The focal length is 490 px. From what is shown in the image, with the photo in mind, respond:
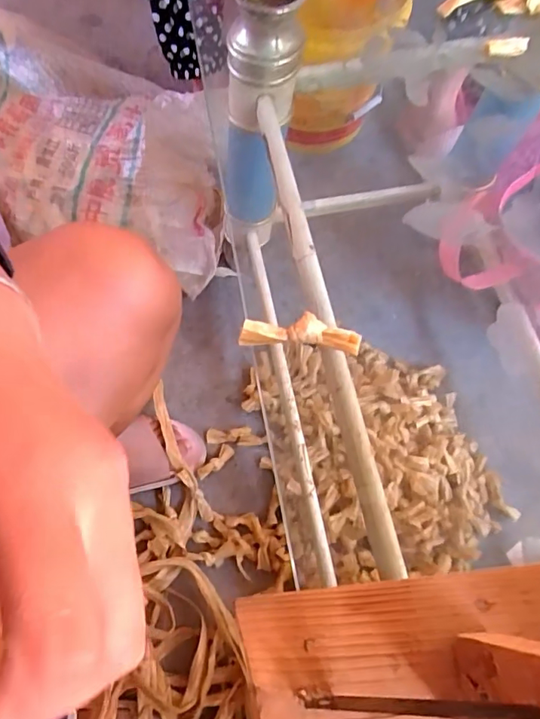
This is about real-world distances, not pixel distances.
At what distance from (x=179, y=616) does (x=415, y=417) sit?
434 mm

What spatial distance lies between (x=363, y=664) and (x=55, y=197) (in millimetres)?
749

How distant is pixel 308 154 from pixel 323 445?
603mm

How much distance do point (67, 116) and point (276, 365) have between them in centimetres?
56.4

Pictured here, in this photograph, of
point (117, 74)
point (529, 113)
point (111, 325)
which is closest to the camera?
point (111, 325)

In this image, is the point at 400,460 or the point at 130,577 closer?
the point at 130,577

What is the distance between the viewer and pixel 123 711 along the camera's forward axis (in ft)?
1.928

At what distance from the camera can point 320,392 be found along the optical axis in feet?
2.501

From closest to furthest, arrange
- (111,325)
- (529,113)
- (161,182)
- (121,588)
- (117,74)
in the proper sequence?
(121,588), (111,325), (529,113), (161,182), (117,74)

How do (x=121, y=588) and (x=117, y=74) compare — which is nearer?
(x=121, y=588)

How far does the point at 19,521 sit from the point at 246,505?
648mm

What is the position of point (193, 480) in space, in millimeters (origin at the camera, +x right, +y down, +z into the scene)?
(-117, 175, 697)

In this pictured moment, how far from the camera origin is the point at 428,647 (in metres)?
0.236

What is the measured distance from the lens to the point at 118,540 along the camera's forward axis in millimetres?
136

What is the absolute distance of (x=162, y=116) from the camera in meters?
0.813

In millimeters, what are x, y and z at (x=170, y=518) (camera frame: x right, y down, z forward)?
(-147, 227, 682)

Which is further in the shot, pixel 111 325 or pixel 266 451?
pixel 266 451

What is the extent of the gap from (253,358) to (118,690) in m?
0.499

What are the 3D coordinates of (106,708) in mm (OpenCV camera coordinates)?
(-199, 420, 559)

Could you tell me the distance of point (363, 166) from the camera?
98.3 centimetres

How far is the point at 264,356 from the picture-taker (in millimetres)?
811

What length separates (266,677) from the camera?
0.734ft

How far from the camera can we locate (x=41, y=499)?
111 mm
